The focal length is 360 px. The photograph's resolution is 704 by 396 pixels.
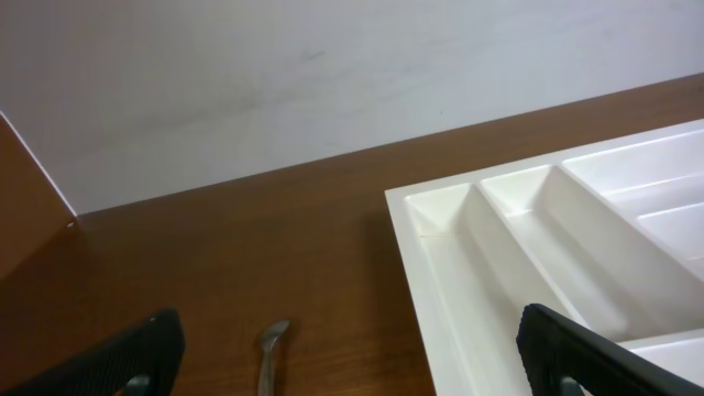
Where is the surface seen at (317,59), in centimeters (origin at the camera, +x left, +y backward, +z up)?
(5.6, -54.8, 21.4)

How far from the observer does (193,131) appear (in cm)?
58.7

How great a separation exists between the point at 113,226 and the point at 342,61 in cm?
46.3

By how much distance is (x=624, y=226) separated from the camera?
27.0 centimetres

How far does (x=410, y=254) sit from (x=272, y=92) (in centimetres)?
38.7

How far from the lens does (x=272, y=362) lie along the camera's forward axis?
0.29 metres

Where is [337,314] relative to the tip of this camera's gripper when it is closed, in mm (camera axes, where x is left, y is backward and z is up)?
(14, -225, -70)

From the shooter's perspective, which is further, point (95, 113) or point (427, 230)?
point (95, 113)

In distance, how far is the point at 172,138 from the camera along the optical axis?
0.59m

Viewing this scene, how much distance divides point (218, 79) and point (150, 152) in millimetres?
178

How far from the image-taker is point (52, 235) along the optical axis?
1.968 feet

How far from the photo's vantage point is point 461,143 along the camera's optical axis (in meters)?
0.55

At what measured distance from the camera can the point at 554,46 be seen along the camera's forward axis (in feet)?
1.80

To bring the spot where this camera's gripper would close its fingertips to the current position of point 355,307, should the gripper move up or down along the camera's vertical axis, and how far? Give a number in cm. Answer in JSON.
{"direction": "down", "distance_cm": 6.4}

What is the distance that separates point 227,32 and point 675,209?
23.00 inches

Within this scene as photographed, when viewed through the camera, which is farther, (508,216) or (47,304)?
(47,304)

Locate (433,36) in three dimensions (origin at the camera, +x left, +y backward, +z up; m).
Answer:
(-0.122, -0.540, 0.246)

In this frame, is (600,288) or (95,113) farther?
(95,113)

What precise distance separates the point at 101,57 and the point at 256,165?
0.28 m

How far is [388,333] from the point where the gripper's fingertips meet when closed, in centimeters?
21.2

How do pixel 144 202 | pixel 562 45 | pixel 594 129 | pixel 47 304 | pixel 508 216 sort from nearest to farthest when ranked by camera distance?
pixel 508 216 → pixel 47 304 → pixel 594 129 → pixel 562 45 → pixel 144 202

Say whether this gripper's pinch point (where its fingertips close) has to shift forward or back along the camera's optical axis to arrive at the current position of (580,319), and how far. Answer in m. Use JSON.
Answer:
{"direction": "forward", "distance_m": 0.122}

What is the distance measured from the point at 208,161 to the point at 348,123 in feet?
0.81

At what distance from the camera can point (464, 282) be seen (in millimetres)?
321

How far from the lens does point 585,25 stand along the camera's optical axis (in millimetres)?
535

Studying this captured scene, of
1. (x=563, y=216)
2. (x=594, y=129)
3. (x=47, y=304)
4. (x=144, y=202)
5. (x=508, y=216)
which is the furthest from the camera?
(x=144, y=202)

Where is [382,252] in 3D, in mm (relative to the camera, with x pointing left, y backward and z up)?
(-30, -378, -56)
